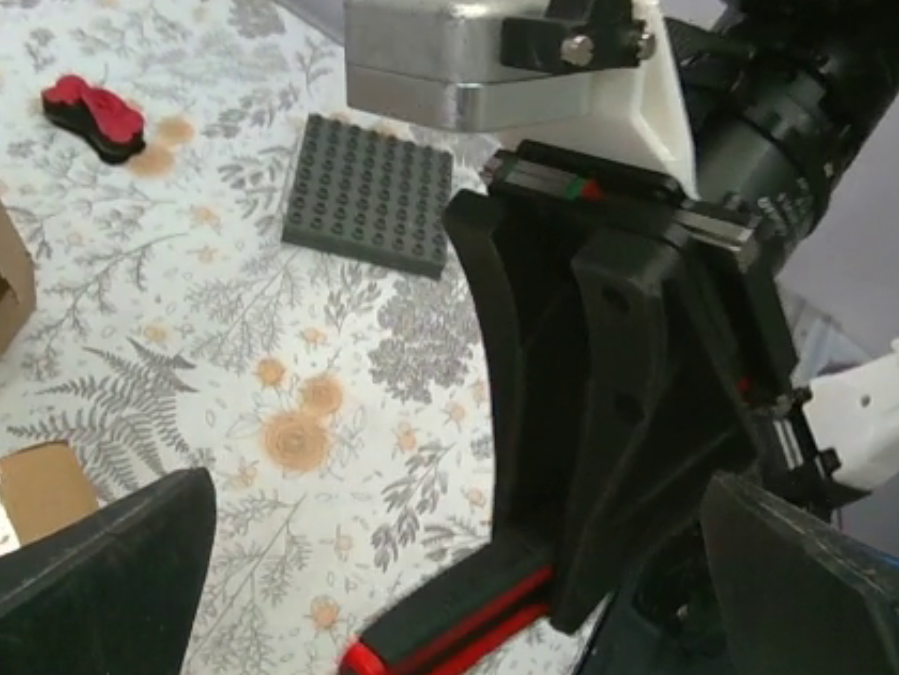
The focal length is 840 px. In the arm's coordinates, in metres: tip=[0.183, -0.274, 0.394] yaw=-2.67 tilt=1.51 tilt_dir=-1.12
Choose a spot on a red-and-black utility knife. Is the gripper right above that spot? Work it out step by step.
Red-and-black utility knife: at (486, 596)
Going straight down, the gripper lands at: (364, 627)
Error right in the image: about 0.031 m
Error up in the image: about 0.013 m
Image right, in the arm's axes = (cos(yaw), sin(yaw)) = (cos(-2.67), sin(-2.67)) = (-0.891, -0.454)
Image up, in the arm's axes = (-sin(yaw), cos(yaw)) = (0.454, -0.891)
Move = error right * image right + error up * image up = 0.031 * (-0.891, -0.454) + 0.013 * (0.454, -0.891) = (-0.022, -0.026) m
Goal = tip + move = (0.183, -0.274) + (-0.022, -0.026) = (0.161, -0.300) m
Distance to move = sqrt((-0.022)^2 + (-0.026)^2) = 0.034 m
Lined up (within 0.02 m)? 0.034 >= 0.02, so no
